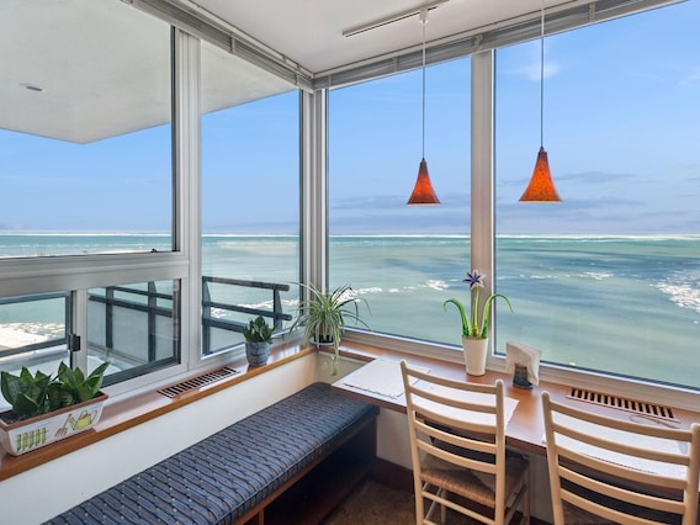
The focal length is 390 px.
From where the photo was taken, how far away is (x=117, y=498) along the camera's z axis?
1514mm

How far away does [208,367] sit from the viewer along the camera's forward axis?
2.27 m

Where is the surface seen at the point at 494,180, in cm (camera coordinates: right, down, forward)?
(89, -50, 235)

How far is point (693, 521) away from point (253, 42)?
2964 mm

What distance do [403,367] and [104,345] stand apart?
141 centimetres

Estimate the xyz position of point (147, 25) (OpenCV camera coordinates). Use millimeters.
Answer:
(-1028, -1203, 1962)

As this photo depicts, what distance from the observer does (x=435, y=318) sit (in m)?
2.61

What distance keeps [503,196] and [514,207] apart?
9 cm

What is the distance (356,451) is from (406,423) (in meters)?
0.38

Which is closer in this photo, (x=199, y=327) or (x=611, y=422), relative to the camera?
(x=611, y=422)

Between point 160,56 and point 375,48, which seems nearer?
point 160,56

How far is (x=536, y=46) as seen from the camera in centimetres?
221

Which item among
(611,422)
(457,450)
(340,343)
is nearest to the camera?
(611,422)

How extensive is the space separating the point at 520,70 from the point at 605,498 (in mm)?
2191

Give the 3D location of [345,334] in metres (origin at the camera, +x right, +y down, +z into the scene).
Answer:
(-0.03, 0.55, 2.94)

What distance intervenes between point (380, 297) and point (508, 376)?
1028 millimetres

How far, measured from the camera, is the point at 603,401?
6.18ft

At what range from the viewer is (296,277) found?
3048mm

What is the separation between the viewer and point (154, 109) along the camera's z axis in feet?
6.82

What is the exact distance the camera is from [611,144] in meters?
2.05

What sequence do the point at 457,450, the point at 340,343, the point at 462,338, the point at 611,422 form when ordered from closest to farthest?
the point at 611,422 → the point at 457,450 → the point at 462,338 → the point at 340,343

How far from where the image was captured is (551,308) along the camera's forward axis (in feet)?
7.36

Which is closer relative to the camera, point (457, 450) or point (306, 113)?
point (457, 450)
